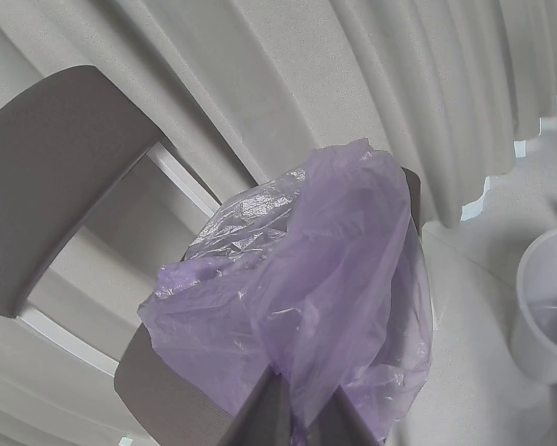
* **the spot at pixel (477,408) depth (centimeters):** 35.9
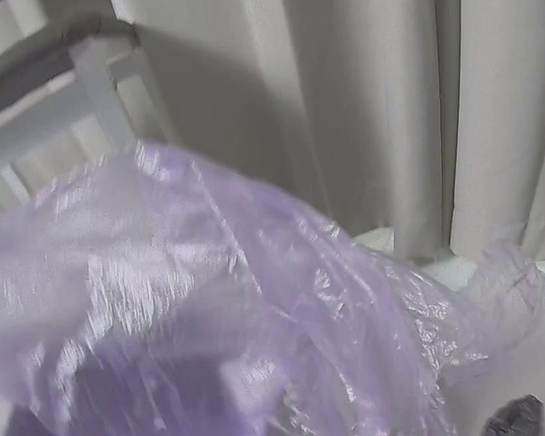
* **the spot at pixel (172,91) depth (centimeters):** 55.4
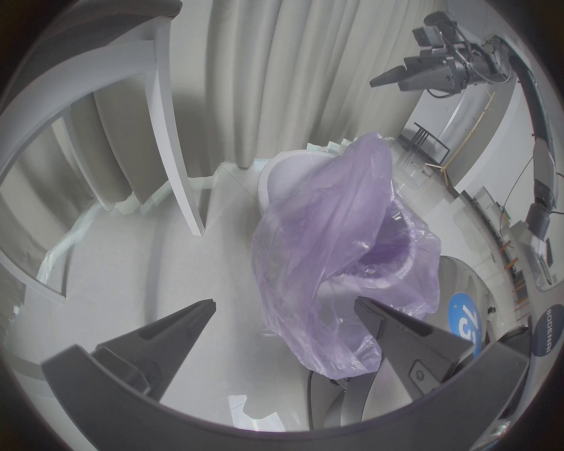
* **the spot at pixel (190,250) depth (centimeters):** 33.3
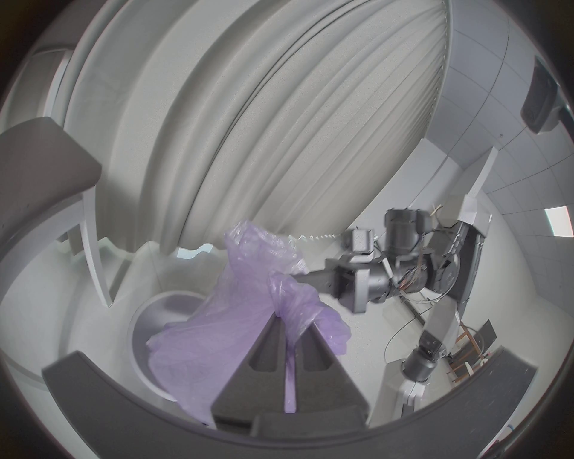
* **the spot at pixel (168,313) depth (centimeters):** 29.2
